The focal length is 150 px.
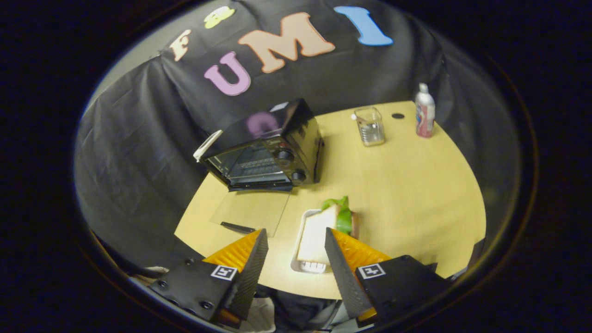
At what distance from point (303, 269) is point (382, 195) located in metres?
0.25

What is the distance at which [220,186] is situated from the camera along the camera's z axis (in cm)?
61.6

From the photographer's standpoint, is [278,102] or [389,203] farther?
[278,102]

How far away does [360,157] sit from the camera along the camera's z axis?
416 mm

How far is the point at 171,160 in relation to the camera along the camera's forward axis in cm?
78.1

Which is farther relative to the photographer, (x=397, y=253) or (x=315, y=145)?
(x=315, y=145)

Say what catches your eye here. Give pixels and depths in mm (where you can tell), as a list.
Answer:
- round wooden table [416,194]: 266 mm
- white-capped bottle [424,111]
- small dark disc [397,116]: 467 mm
- sandwich [321,231]
- black toaster oven [270,145]: 305 mm
- clear glass container [370,125]

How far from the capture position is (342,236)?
122 millimetres

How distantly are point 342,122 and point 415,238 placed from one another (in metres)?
0.54

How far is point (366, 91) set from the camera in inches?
21.69

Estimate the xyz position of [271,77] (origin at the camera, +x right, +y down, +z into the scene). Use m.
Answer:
(-0.140, -0.531, 0.594)

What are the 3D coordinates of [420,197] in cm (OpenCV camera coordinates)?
(27.2, 6.5, 25.6)

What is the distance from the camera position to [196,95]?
729 mm

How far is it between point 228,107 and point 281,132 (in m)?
0.78

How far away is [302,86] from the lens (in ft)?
2.01

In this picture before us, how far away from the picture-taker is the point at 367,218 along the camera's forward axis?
0.29 m

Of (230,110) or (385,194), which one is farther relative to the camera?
(230,110)

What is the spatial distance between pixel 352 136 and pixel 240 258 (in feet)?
1.69
